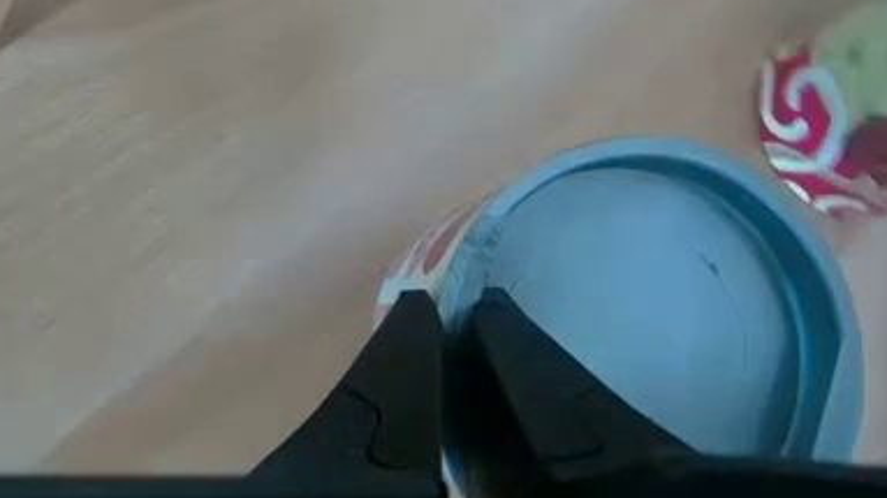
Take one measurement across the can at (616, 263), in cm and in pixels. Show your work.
Actual span ≈ 6.0 cm
Edges: (475, 205), (861, 364)
Span in the image = √((861 - 475)² + (364 - 205)²) = 417 px
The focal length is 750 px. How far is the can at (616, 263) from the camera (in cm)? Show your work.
Depth = focal length · actual span / span in the image = 750 · 6.0 / 417 = 10.8 cm
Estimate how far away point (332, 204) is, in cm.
18.9
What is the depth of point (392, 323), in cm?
9.2
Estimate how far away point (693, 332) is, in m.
0.109
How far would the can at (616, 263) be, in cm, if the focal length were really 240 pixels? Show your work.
Depth = focal length · actual span / span in the image = 240 · 6.0 / 417 = 3.5 cm
